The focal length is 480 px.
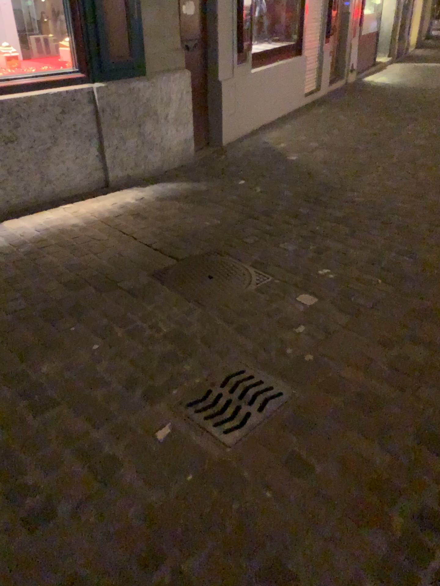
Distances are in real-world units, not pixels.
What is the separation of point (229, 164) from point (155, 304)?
250 centimetres

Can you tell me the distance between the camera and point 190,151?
4746mm

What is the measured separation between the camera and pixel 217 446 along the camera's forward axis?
1.64 meters

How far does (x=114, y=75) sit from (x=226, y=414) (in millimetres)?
2957

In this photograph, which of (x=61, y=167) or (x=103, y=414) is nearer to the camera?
(x=103, y=414)

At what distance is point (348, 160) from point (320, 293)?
2.64m

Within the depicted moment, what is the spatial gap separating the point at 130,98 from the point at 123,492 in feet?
10.5

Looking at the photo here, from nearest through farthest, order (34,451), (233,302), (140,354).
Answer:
1. (34,451)
2. (140,354)
3. (233,302)

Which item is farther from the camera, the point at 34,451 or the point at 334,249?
the point at 334,249

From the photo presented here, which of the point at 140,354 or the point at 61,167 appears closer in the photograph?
the point at 140,354

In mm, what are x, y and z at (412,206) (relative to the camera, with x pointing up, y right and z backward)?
(620, 1486, -3680)

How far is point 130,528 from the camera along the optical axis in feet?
4.48

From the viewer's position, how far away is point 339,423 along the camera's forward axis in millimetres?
1732

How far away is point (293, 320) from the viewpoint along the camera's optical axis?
2.35 m

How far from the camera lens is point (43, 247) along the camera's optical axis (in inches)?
119

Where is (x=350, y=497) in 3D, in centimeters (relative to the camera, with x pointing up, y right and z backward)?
(-64, 40, -146)

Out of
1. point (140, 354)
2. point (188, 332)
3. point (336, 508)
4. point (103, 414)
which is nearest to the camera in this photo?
point (336, 508)

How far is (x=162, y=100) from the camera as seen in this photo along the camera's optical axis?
13.5 feet

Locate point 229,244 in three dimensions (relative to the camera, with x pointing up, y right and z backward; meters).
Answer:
(0.27, 0.07, -3.07)

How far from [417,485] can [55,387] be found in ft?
4.44

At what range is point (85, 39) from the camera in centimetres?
345

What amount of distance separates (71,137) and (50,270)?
1329mm

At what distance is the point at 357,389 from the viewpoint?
6.22ft
